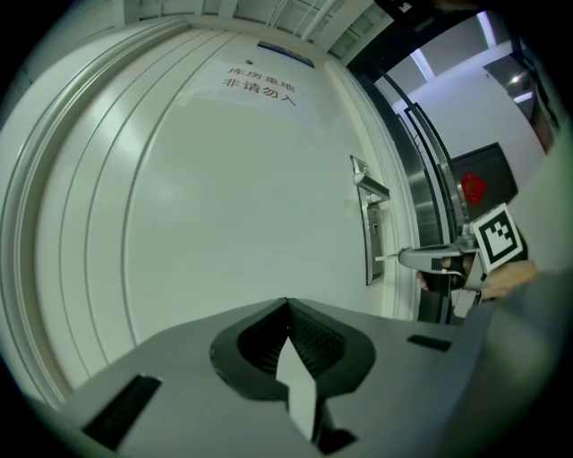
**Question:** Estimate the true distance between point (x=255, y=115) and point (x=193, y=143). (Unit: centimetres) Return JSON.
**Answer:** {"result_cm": 13.7}

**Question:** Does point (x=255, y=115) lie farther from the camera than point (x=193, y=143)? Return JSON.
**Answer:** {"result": true}

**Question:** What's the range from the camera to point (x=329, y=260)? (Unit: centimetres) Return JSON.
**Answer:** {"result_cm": 23.7}

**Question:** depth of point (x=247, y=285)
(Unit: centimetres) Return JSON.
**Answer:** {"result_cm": 17.3}

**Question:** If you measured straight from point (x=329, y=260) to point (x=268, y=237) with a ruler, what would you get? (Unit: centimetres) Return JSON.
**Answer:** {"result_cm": 12.0}

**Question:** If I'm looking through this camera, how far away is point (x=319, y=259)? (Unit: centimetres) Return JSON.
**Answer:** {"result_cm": 22.8}

